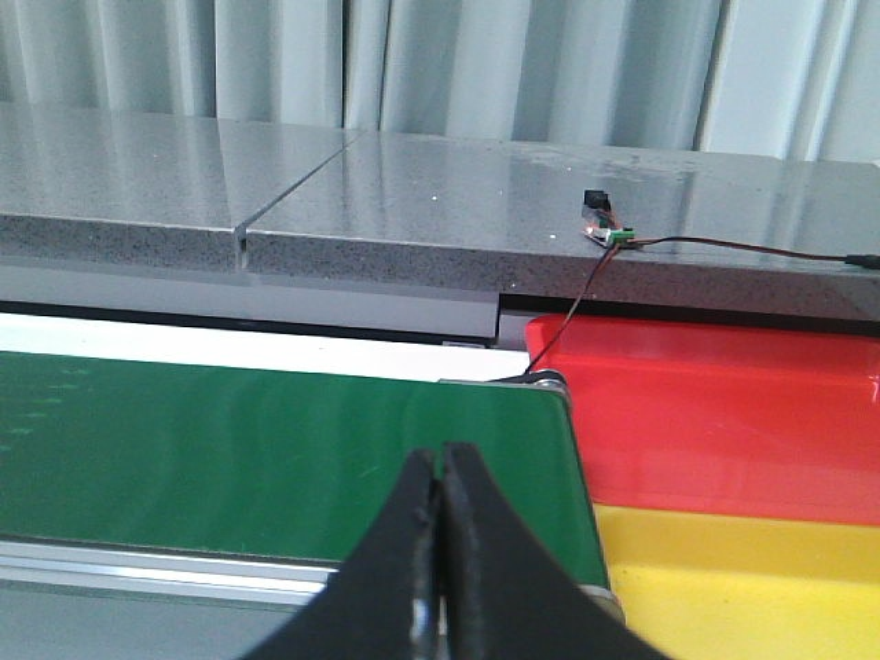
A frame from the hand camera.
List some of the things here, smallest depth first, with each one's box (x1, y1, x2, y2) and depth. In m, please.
green board: [0, 352, 608, 586], 0.321 m
yellow plastic bin: [595, 505, 880, 660], 0.354 m
red plastic bin: [539, 316, 880, 525], 0.511 m

